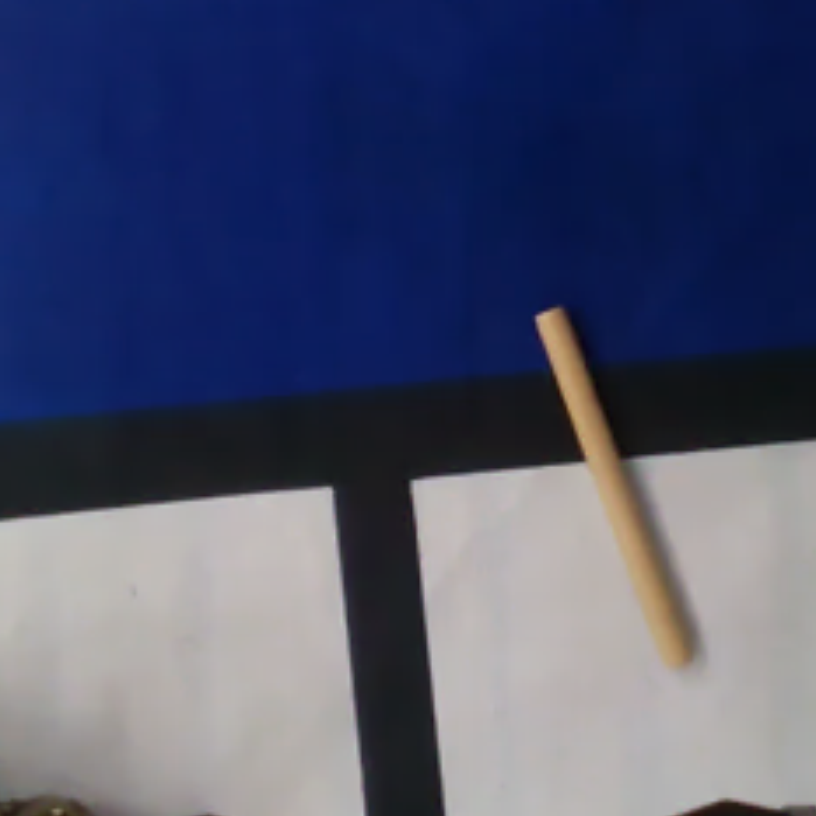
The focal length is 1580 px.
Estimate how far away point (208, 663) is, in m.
0.42
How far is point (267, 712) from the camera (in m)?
0.42
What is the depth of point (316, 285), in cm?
42.2
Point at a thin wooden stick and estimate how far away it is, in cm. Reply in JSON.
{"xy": [611, 481], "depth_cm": 42.0}
